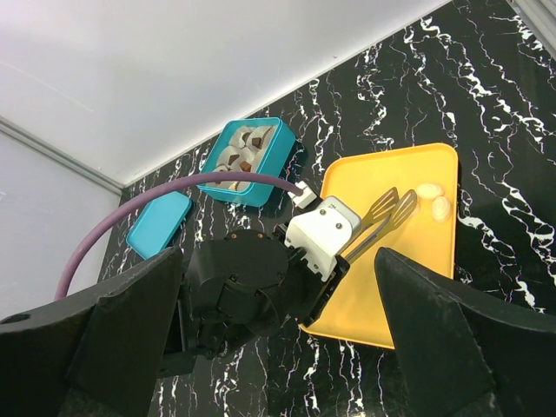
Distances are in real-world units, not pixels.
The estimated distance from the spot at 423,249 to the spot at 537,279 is 12.9cm.
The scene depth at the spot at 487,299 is 8.7cm.
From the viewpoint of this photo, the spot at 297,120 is 76.3cm away.
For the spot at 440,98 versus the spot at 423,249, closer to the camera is the spot at 423,249.
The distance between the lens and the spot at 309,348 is 49.9cm.
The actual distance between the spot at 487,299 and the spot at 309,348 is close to 44.9cm.
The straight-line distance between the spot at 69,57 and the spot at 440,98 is 79.3cm.
